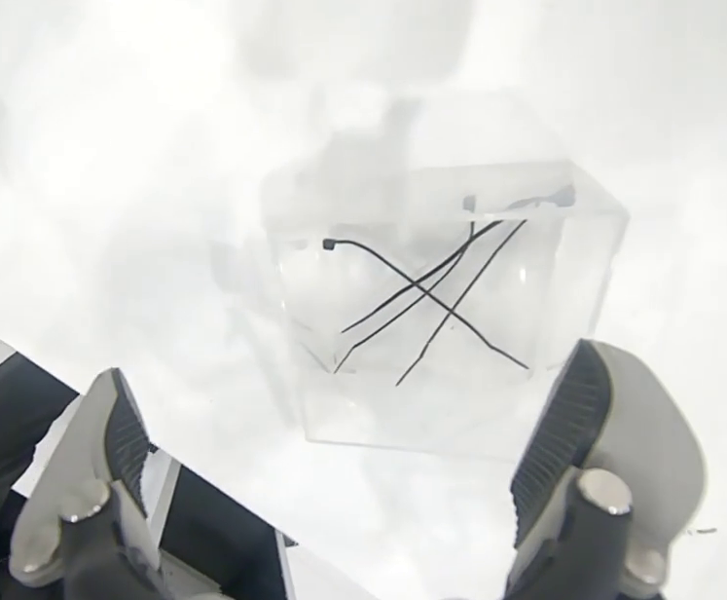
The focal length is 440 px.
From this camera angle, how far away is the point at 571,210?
0.151 metres

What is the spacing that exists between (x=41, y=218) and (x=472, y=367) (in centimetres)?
19.5

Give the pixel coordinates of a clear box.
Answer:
[603, 247]

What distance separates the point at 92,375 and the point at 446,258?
0.197 meters

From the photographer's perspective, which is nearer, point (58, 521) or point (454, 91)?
point (58, 521)

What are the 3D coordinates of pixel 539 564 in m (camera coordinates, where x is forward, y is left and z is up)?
(0.067, -0.028, -0.042)

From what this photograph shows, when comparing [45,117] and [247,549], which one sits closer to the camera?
[45,117]

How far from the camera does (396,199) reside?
157 mm

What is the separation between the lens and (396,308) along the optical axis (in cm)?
17.7

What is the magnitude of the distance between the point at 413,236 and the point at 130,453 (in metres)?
0.114

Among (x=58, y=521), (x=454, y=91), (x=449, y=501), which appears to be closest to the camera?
(x=58, y=521)

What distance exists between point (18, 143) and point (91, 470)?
0.149 m

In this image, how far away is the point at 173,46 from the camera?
0.144m

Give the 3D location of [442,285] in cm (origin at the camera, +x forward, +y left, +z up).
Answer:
(17.0, -2.9, 0.4)

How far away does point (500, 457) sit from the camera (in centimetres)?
20.9

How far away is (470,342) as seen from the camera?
180 millimetres

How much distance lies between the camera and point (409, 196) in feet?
0.510

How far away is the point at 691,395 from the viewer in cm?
17.7
